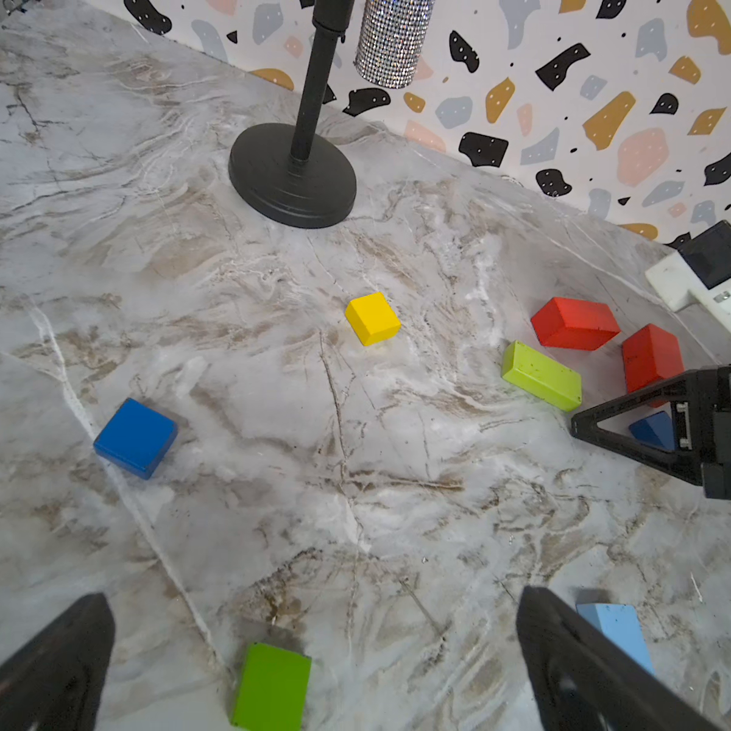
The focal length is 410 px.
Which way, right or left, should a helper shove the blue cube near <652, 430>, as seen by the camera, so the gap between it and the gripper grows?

Right.

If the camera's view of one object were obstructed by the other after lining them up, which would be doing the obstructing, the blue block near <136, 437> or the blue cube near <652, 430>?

The blue block.

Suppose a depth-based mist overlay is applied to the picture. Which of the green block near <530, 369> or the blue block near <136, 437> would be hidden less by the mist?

The blue block.

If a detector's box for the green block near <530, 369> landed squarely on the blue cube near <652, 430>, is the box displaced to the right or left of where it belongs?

Right.

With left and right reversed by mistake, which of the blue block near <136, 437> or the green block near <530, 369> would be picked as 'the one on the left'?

The green block.

